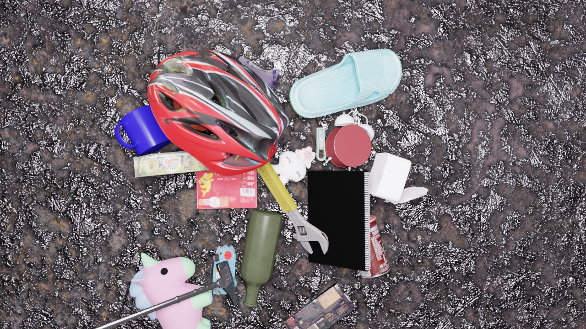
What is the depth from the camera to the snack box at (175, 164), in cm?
87.1
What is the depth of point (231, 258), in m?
0.908
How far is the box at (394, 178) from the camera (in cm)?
90.8
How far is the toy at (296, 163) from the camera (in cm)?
93.2
